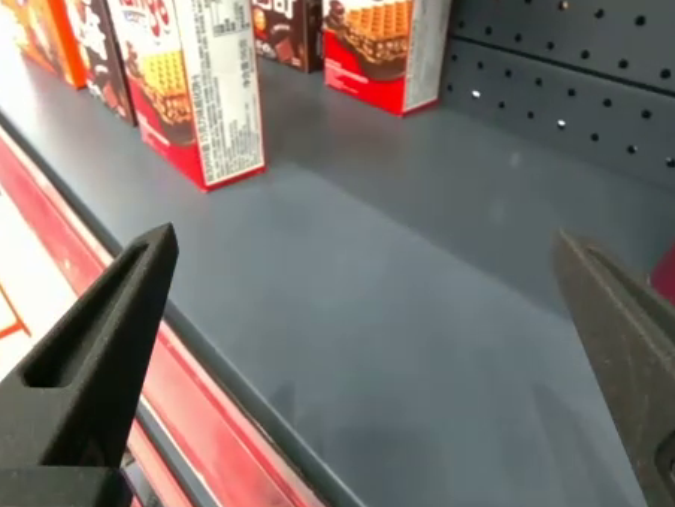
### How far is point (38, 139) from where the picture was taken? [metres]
0.383

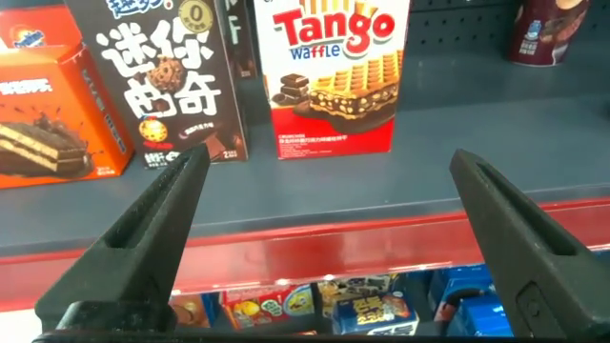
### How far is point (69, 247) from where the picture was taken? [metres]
0.211

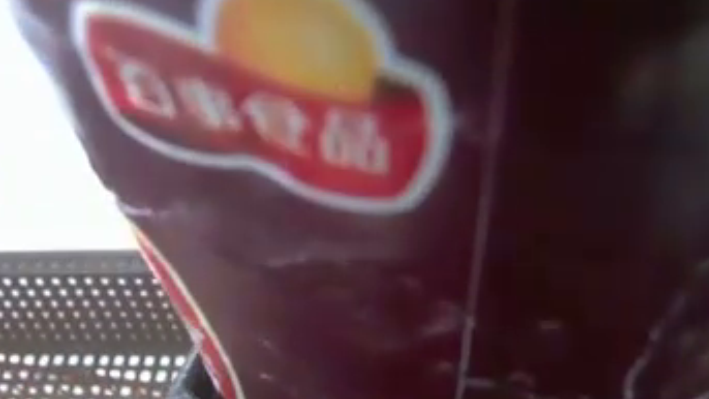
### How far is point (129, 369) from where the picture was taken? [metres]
0.467

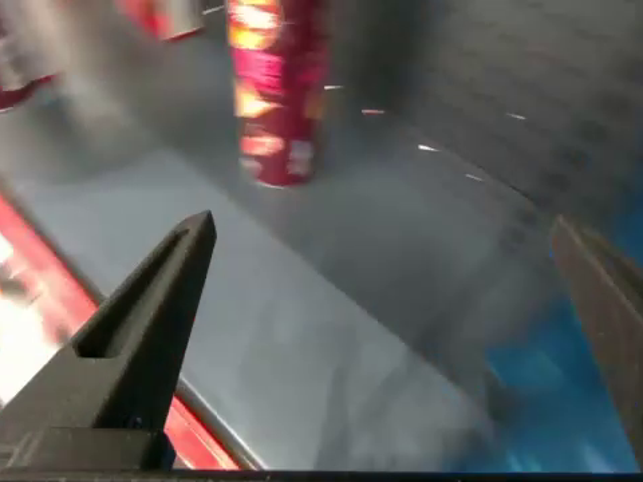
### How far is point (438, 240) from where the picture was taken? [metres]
0.406

